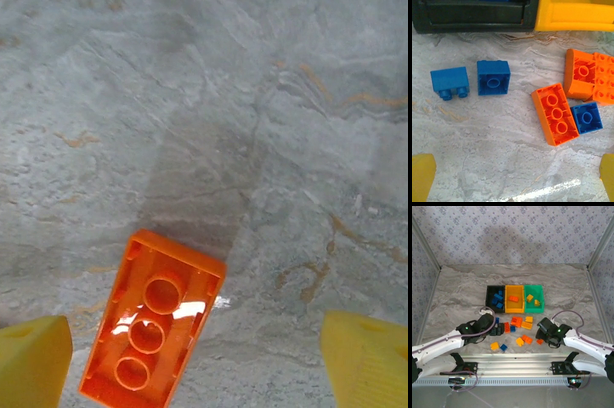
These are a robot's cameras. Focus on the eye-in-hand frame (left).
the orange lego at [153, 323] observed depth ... 11.1 cm
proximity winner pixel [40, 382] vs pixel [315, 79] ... pixel [40, 382]
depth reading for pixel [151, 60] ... 10.5 cm
